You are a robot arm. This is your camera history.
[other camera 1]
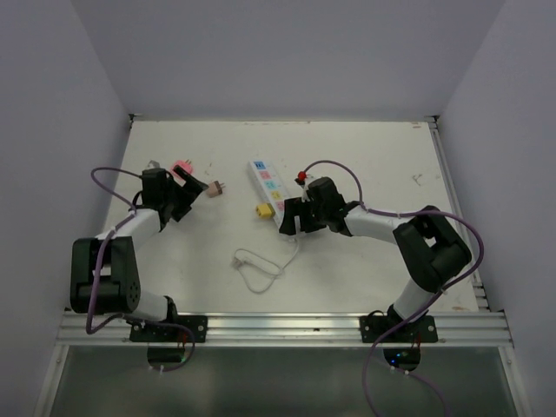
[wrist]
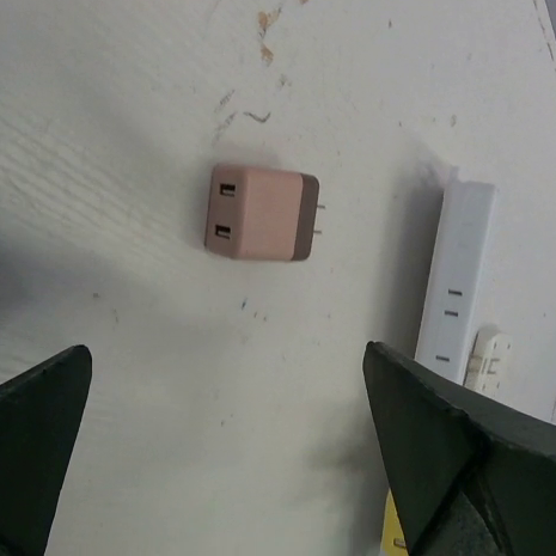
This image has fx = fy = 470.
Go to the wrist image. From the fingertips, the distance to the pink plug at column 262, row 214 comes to 0.071 m.
